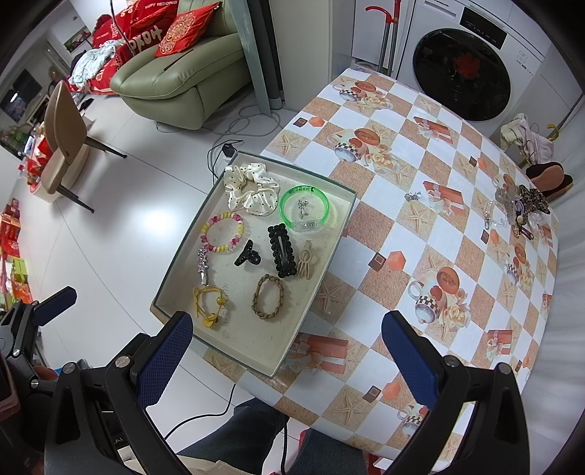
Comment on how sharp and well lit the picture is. The picture is brightly lit and mostly sharp, so small items are easy to make out.
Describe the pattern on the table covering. It has a checkered pattern of white and tan squares decorated with seashells and starfish.
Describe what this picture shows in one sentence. Two dark robotic grippers reach toward a table with a patterned cover, where a shallow tray holds bracelets and hair accessories, with an armchair and a front-loading washing machine in the background.
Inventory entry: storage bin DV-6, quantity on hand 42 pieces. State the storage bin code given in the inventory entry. DV-6
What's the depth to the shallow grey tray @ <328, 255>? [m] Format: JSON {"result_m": 0.330}
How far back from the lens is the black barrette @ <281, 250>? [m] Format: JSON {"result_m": 0.325}
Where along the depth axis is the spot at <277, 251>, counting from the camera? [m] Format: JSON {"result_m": 0.325}
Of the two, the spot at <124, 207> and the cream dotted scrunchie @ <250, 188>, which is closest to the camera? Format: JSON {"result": "cream dotted scrunchie @ <250, 188>"}
